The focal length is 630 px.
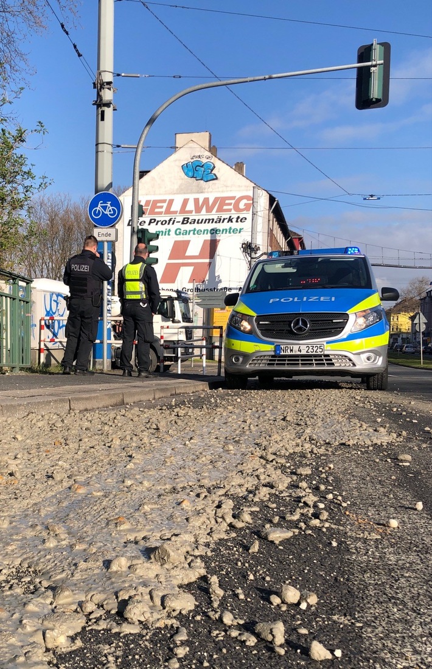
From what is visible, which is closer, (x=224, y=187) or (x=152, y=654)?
(x=152, y=654)

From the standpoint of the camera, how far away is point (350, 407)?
654cm

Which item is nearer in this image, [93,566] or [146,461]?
[93,566]

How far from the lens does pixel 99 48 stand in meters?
12.2

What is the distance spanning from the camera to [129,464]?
12.1 feet

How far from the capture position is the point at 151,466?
3.69 metres

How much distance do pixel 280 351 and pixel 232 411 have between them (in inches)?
82.7

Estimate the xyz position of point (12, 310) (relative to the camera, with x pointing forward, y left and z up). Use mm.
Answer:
(10852, 3522, 411)

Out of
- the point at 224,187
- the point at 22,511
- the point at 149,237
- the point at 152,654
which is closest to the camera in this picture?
the point at 152,654

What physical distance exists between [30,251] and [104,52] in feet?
17.7

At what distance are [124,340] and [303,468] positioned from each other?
6.71 metres

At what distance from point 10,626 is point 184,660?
0.51 m

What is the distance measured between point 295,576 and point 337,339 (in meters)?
6.08

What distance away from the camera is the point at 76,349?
10.2 metres

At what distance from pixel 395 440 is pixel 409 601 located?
292 cm

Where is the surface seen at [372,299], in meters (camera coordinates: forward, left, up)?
(8.51, -2.12, 0.47)

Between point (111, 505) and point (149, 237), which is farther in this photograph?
point (149, 237)

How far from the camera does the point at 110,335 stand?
14469 mm

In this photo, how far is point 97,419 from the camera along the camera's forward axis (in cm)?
554

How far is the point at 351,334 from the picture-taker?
8.06m

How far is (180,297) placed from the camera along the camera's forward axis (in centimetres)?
2025

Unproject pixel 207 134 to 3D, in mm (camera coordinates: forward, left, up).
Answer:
(40781, 574, 13019)

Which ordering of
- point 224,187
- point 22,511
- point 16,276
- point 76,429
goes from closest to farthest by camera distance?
point 22,511 < point 76,429 < point 16,276 < point 224,187
